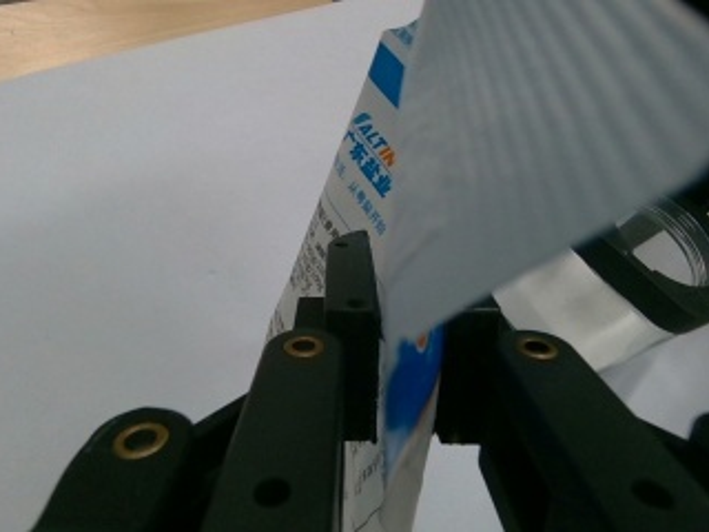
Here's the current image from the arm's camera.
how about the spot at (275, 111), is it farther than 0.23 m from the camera yes
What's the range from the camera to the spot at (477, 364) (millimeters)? 81 mm
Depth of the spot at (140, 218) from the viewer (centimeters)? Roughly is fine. 23 cm
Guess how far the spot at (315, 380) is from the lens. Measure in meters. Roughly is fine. 0.07 m
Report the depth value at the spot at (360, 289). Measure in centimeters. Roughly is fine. 9 cm
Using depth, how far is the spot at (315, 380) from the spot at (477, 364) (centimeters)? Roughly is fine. 3 cm
